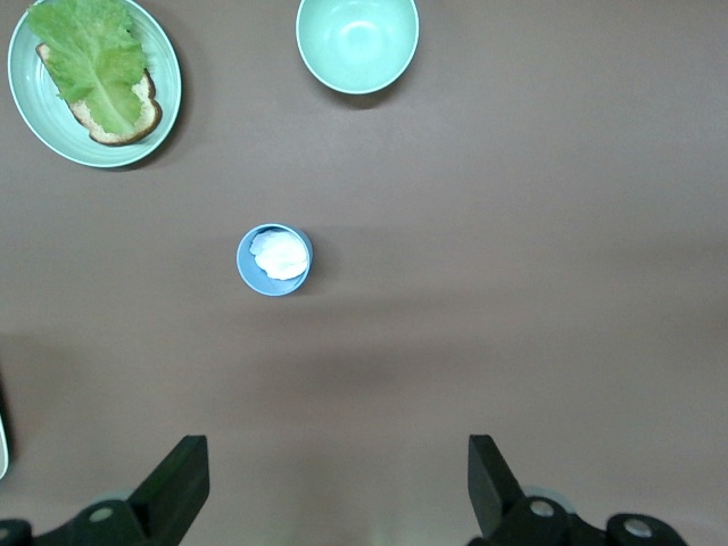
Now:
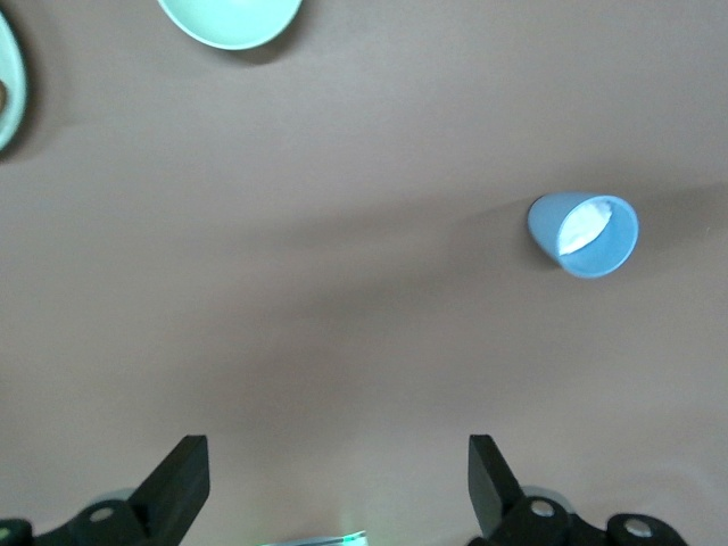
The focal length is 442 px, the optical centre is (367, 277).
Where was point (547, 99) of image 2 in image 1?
[597, 158]
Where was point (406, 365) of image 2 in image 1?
[454, 383]
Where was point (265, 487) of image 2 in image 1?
[307, 492]
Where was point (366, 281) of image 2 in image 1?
[428, 299]
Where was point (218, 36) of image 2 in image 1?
[336, 81]
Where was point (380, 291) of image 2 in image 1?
[439, 310]
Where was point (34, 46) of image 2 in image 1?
[190, 80]
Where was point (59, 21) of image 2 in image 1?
[213, 64]
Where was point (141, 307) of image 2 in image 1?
[227, 302]
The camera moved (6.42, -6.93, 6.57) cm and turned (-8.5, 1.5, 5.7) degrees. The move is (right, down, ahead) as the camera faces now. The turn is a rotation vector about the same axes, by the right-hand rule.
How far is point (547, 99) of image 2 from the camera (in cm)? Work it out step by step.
Same point in image 1: (597, 158)
Lens distortion: small
With the camera's turn undone = (597, 158) rotated by (8.5, -1.5, -5.7) degrees = (578, 63)
Shift in y = 63 - 99 = -36 px
Pixels from centre = 63 - 277 = -214 px
Depth = (focal length * move down - pixels from centre * move ahead) / shift = (442 * (-6.93) - (-214) * 6.57) / (-36) = (-3063.06 - (-1405.98)) / (-36) = -1657.08 / (-36) = 46.0 cm
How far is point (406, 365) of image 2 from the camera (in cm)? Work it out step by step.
Same point in image 1: (454, 383)
Lens distortion: small
With the camera's turn undone = (454, 383) rotated by (8.5, -1.5, -5.7) degrees = (447, 307)
Shift in y = 307 - 365 = -58 px
Pixels from centre = 307 - 277 = 30 px
Depth = (focal length * move down - pixels from centre * move ahead) / shift = (442 * (-6.93) - 30 * 6.57) / (-58) = (-3063.06 - 197.1) / (-58) = -3260.16 / (-58) = 56.2 cm
